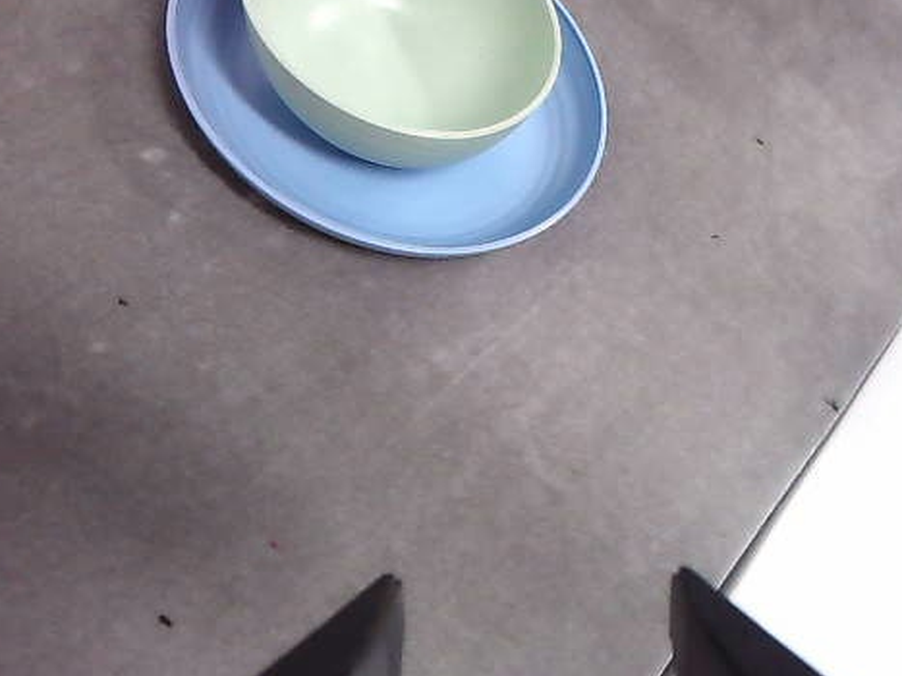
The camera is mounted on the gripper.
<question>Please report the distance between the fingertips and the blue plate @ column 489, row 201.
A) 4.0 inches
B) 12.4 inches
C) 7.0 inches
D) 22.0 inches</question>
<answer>B</answer>
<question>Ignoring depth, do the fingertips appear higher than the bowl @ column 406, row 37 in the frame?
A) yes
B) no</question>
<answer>B</answer>
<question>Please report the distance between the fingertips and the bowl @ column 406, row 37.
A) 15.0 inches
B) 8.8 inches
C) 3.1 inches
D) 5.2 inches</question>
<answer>A</answer>
